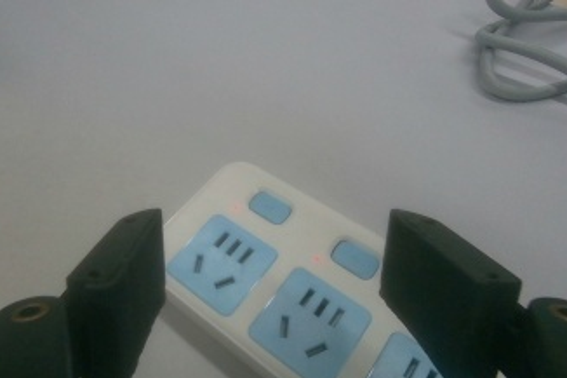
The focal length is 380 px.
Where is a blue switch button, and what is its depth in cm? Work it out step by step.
Location: (353, 256)
Edges: (348, 271), (363, 247)
Span in the image = √((363 − 348)² + (271 − 247)²) = 28 px
Real span ≈ 1.2 cm
Depth = focal length × real span / span in the image = 380 × 1.2 / 28 = 16.3 cm
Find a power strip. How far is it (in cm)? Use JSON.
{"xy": [273, 262], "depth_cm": 15.1}
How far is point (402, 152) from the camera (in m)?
0.22
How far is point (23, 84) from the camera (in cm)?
26.5
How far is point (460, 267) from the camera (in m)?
0.07
